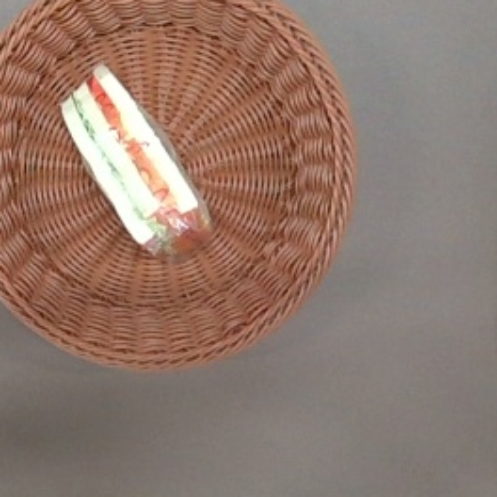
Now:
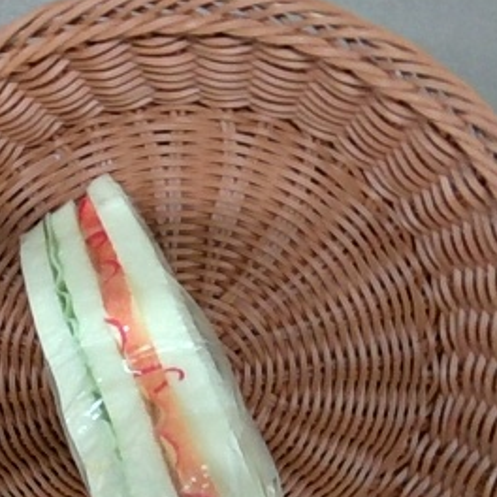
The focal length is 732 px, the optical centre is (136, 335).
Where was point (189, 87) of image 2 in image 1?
[138, 15]
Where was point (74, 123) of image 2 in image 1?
[81, 42]
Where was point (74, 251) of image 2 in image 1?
[90, 104]
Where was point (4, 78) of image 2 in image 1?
[47, 18]
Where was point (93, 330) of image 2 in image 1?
[103, 134]
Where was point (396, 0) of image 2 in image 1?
out of view
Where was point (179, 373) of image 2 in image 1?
[147, 144]
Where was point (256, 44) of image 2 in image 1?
out of view
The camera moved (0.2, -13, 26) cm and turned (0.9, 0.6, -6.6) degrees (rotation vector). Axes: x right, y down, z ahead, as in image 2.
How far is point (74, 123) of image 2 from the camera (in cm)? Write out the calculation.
Match in image 1: (81, 42)
Lens distortion: small
With the camera's turn undone = (81, 42) rotated by (-0.9, -0.6, 6.6) degrees = (107, 50)
Shift in y = 50 − 123 = -73 px
Pixels from centre = 50 − 335 = -285 px
Depth = (focal length × move down − pixels from centre × move ahead) ÷ shift = (732 × (-13) − (-285) × 26) ÷ (-73) = (-9516 − (-7410)) ÷ (-73) = -2106 ÷ (-73) = 28.8 cm
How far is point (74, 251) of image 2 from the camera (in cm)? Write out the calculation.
Match in image 1: (90, 104)
Lens distortion: small
With the camera's turn undone = (90, 104) rotated by (-0.9, -0.6, 6.6) degrees = (109, 112)
Shift in y = 112 − 251 = -139 px
Pixels from centre = 112 − 335 = -223 px
Depth = (focal length × move down − pixels from centre × move ahead) ÷ shift = (732 × (-13) − (-223) × 26) ÷ (-139) = (-9516 − (-5798)) ÷ (-139) = -3718 ÷ (-139) = 26.7 cm
